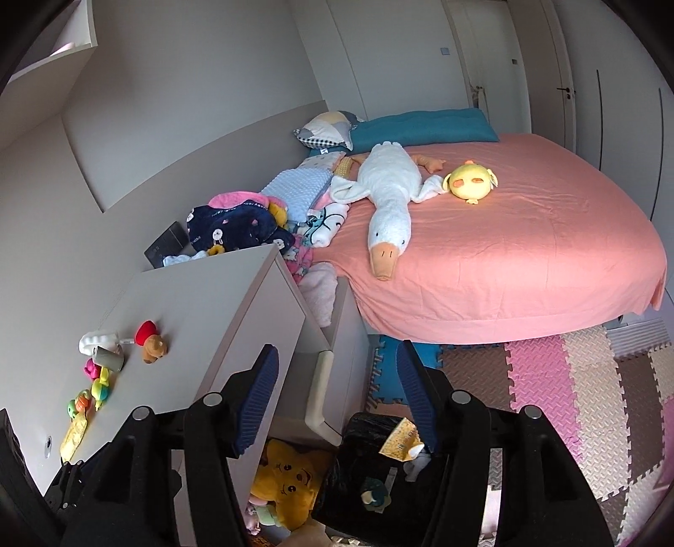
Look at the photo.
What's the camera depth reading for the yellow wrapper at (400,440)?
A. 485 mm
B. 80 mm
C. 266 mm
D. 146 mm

A

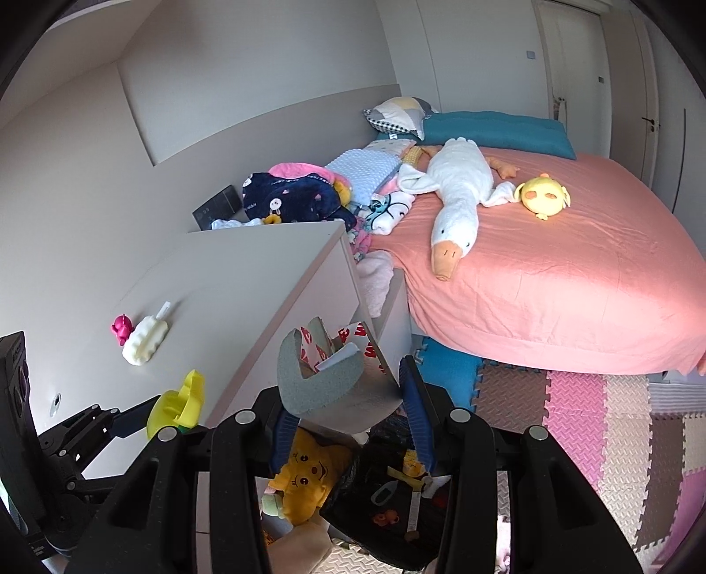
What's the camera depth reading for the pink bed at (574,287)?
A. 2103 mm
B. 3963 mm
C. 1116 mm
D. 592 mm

D

